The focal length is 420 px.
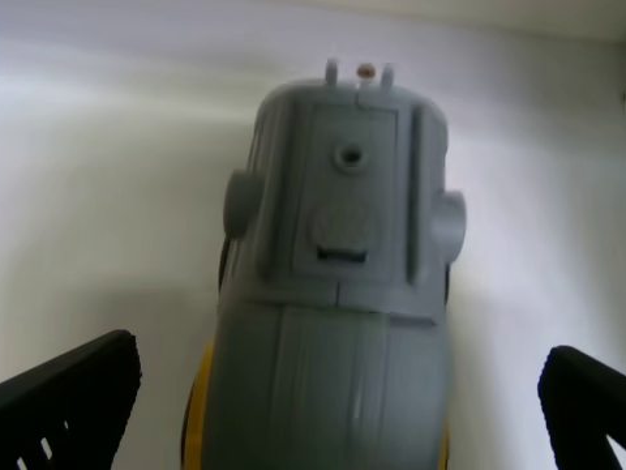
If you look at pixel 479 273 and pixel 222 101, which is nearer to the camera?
pixel 479 273

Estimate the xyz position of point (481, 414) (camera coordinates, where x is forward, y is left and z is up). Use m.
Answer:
(0.121, -0.049, -0.052)

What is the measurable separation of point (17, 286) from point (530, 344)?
161 millimetres

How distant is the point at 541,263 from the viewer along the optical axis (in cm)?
14.0

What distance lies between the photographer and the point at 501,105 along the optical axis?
16.6 centimetres

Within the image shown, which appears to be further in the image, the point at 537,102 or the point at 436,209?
the point at 537,102

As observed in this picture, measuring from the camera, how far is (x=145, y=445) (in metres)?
0.116

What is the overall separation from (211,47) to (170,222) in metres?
0.078

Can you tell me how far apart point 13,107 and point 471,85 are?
17.7 cm

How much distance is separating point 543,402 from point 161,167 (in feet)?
0.443

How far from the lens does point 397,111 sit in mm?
80

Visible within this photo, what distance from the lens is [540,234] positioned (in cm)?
14.5

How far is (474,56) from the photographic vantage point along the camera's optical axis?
0.175m

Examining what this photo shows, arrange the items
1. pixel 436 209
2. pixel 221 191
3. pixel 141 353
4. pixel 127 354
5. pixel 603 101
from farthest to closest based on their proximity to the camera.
pixel 603 101 → pixel 221 191 → pixel 141 353 → pixel 127 354 → pixel 436 209

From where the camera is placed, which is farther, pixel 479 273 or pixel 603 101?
pixel 603 101

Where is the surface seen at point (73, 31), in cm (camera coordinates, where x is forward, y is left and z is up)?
(17.3, 9.8, 8.3)

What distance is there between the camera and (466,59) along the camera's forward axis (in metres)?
0.174

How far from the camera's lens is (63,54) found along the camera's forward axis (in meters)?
0.169

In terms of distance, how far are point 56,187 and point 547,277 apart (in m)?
0.169

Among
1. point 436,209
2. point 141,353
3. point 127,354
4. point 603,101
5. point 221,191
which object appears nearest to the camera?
point 436,209

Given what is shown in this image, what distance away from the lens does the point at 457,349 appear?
129mm

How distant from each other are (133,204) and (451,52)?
0.140 m

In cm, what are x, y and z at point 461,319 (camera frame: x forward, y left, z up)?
(13.2, -4.6, -2.6)
